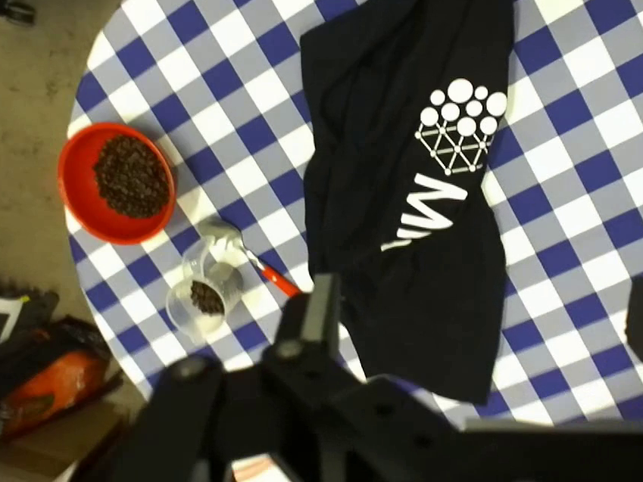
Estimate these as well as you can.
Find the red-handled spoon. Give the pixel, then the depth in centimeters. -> (279, 279), 79.5 cm
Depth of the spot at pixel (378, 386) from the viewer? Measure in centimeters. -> Around 9.7 cm.
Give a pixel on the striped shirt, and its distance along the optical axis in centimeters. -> No striped shirt in view, so I can't say.
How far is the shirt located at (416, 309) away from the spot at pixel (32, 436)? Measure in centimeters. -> Around 157.8 cm.
